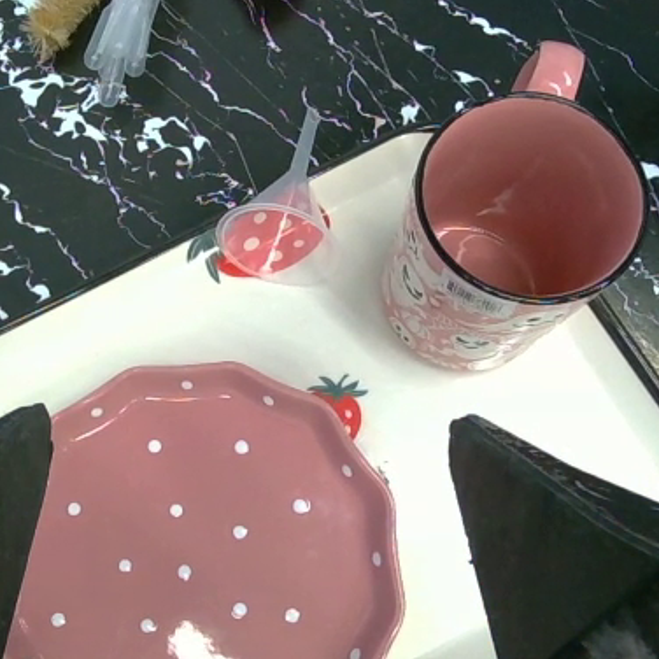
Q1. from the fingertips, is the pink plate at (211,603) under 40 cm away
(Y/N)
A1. Y

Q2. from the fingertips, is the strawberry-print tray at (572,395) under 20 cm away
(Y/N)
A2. N

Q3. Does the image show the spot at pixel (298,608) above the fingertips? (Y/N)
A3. N

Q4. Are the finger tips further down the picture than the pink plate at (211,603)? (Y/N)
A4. N

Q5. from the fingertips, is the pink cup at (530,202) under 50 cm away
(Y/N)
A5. Y

